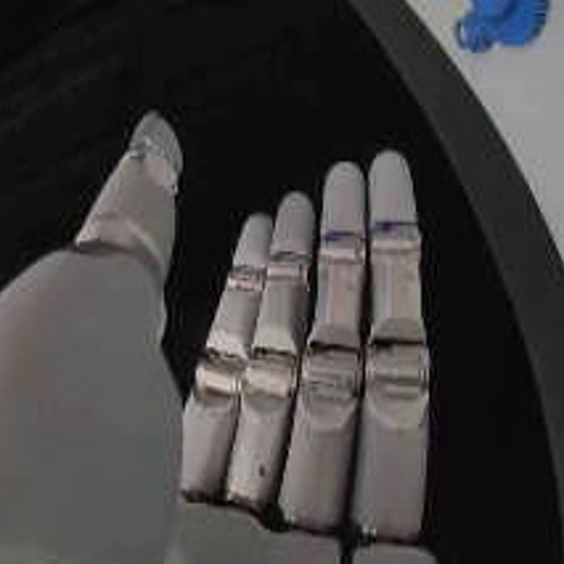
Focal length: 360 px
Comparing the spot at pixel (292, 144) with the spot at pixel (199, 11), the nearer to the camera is the spot at pixel (292, 144).
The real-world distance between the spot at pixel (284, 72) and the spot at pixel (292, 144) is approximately 18 centimetres.
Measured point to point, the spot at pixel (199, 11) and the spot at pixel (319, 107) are 46 centimetres apart.
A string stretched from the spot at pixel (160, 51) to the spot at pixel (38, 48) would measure 55 centimetres.
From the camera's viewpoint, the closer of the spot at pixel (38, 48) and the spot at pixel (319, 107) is the spot at pixel (319, 107).
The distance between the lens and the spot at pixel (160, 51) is 90 centimetres.
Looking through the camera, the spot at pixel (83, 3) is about 103 centimetres away.
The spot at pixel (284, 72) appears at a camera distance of 83 centimetres.
